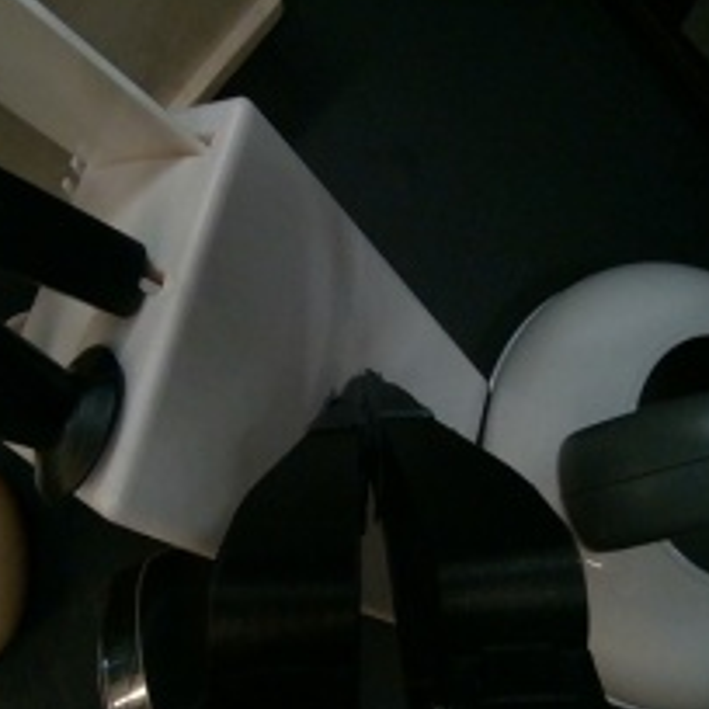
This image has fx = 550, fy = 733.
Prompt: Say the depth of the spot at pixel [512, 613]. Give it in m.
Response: 0.072 m

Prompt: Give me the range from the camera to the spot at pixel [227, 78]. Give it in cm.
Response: 24.4 cm

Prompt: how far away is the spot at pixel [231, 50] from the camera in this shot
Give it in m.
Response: 0.238 m

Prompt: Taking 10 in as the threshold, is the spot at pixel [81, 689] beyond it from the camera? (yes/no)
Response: No

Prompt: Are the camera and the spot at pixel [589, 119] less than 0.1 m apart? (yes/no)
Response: No

